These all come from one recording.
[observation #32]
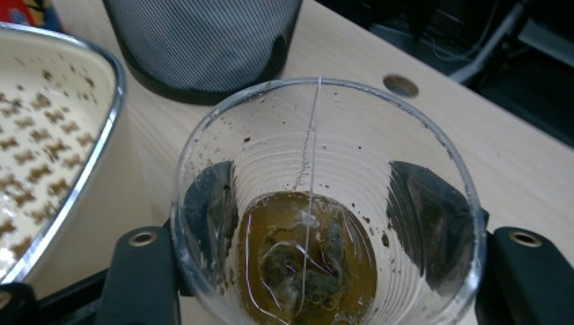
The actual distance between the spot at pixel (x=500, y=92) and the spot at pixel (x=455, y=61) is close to 46 inches.
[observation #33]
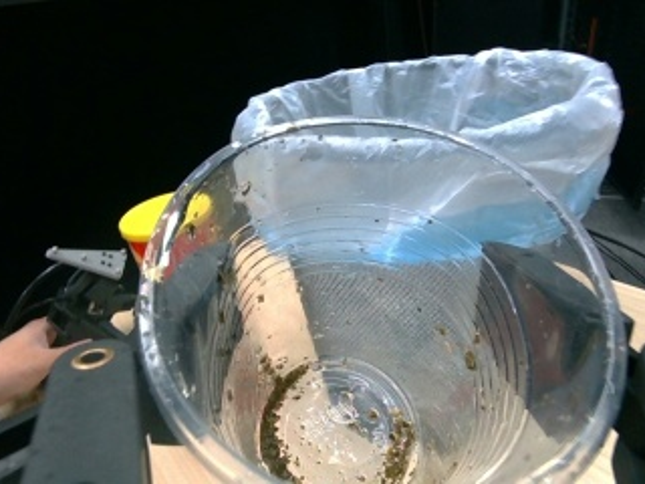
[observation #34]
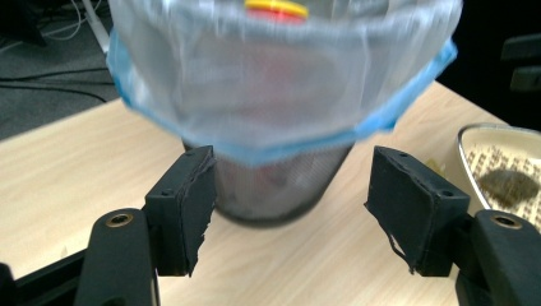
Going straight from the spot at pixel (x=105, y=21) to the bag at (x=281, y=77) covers 83 inches.
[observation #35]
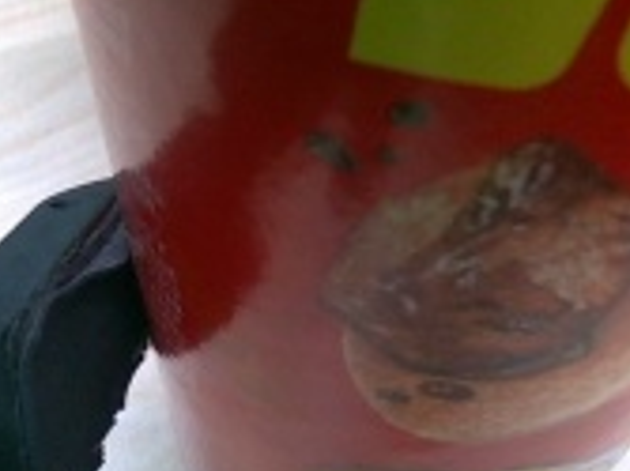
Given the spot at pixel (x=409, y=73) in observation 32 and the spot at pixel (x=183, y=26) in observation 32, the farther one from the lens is the spot at pixel (x=409, y=73) in observation 32.
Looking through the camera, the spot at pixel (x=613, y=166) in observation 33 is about 70 inches away.
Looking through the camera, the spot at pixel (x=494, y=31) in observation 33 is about 59 inches away.
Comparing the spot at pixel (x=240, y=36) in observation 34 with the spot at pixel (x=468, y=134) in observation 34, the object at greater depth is the spot at pixel (x=468, y=134) in observation 34.
